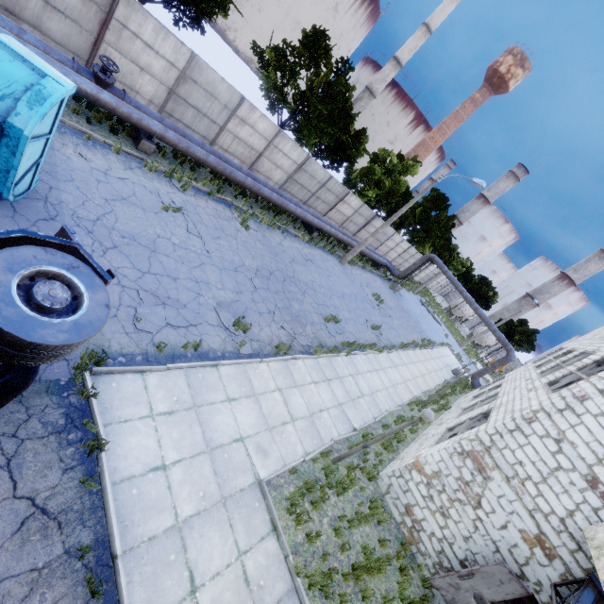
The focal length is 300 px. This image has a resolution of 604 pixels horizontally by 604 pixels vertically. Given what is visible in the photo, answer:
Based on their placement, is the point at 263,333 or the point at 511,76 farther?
the point at 511,76

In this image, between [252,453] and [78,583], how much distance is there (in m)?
3.67

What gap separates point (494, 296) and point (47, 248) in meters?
76.0

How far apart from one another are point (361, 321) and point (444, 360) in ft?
49.2

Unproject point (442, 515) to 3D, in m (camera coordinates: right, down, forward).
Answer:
(4.14, 6.32, 8.92)

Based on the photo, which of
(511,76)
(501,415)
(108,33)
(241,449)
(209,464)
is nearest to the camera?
(209,464)

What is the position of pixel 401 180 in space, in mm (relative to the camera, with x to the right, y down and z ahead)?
(12631, -15385, 38312)

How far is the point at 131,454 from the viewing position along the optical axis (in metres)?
5.49

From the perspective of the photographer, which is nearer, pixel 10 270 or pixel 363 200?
pixel 10 270

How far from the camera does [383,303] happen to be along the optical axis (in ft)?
84.1

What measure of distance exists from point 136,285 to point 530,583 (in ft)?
41.5

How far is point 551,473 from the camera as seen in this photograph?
763 cm

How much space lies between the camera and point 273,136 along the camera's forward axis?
17609mm

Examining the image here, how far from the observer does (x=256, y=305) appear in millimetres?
11422

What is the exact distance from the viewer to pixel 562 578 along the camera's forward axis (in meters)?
7.31

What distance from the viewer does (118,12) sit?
10.9 m

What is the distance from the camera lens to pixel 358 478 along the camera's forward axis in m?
8.98

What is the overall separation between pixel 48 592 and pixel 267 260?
12.2 m

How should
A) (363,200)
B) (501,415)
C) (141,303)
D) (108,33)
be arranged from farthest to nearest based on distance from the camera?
(363,200) > (108,33) > (501,415) > (141,303)

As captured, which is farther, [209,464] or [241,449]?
[241,449]

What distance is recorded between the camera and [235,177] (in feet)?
49.8

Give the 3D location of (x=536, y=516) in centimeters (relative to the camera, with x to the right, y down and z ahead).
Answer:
(599, 548, 771)

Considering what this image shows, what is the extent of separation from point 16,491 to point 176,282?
5812mm
